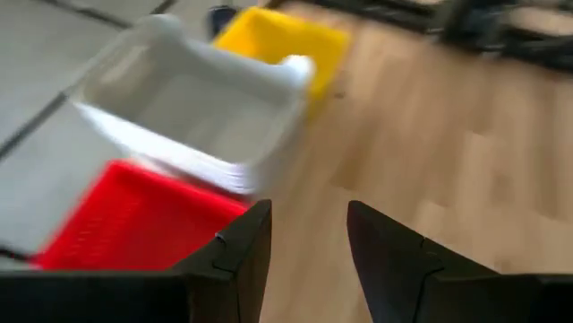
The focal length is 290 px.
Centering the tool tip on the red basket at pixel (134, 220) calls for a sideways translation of 0.19 m to the left.
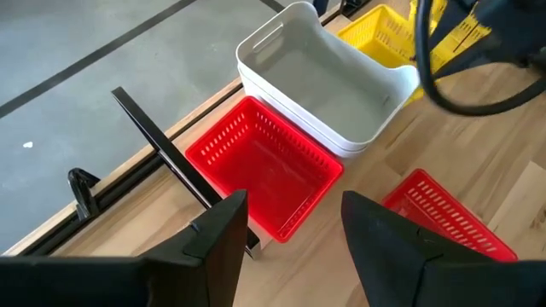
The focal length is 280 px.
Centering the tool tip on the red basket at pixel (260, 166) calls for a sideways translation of 0.03 m to the left.
